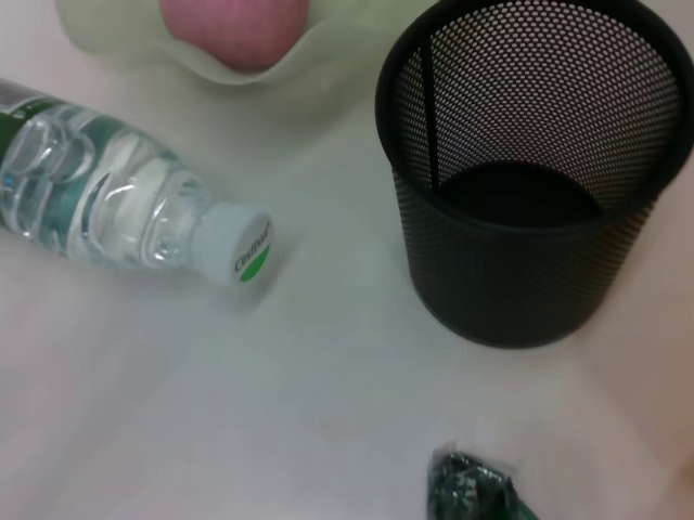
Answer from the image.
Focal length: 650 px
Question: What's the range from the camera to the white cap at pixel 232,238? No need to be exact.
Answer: 239 mm.

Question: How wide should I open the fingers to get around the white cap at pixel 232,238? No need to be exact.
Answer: 29 mm.

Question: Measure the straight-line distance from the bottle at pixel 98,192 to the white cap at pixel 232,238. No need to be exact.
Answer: 55 mm.

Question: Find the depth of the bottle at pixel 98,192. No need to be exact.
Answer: 247 mm.

